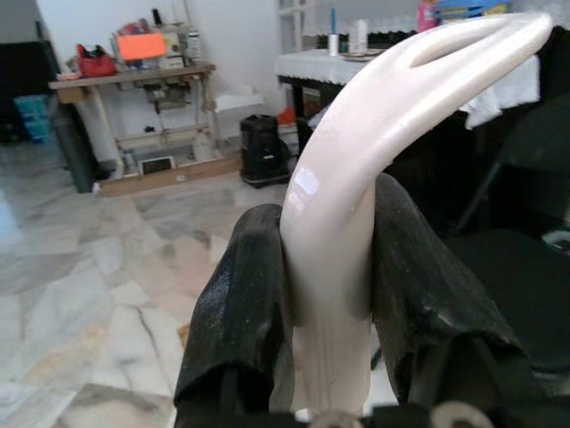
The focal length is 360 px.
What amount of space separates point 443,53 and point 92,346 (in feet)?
4.402

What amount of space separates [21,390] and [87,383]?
0.184 metres

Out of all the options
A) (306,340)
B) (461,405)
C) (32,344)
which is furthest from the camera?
(32,344)

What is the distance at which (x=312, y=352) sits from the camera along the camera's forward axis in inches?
3.38

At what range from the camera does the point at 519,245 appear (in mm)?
866

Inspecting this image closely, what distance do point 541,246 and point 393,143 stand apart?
1.008 m

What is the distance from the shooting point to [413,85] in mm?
61

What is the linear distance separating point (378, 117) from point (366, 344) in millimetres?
59

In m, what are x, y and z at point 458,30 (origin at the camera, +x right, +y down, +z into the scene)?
(0.031, -0.032, 0.064)

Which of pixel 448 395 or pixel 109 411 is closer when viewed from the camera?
pixel 448 395

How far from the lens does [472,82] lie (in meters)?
0.061

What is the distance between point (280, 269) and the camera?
0.222ft

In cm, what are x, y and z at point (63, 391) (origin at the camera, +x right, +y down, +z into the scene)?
(-61.9, 51.7, 100.4)

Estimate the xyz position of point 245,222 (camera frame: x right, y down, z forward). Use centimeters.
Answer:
(-0.9, 0.3, 8.4)

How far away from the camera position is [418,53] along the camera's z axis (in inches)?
2.53

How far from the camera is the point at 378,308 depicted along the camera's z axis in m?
0.071

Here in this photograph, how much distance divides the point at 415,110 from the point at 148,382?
114.9cm

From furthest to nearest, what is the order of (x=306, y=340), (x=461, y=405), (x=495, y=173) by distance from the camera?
(x=495, y=173) > (x=306, y=340) > (x=461, y=405)

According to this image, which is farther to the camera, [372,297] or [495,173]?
[495,173]

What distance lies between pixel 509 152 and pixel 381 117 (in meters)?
0.948

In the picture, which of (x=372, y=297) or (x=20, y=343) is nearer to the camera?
(x=372, y=297)

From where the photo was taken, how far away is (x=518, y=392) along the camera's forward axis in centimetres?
5.6

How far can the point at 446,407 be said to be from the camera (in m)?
0.063
